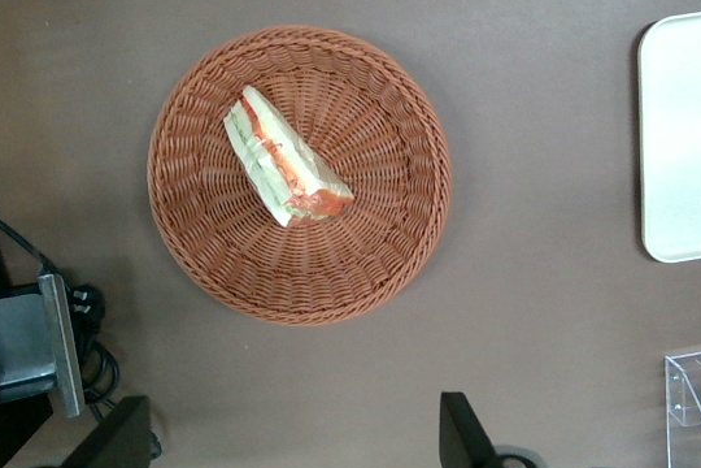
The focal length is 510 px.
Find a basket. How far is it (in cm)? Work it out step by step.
Location: (357, 109)
Endpoints: (148, 175), (449, 175)
Apparent span = 449 − 148 = 301 px
Physical span ≈ 29.1 cm
Distance from the camera = focal length × physical span ÷ apparent span = 510 × 29.1 ÷ 301 = 49.3 cm
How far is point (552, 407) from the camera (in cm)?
61.3
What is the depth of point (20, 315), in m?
0.505
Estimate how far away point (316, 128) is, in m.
0.513
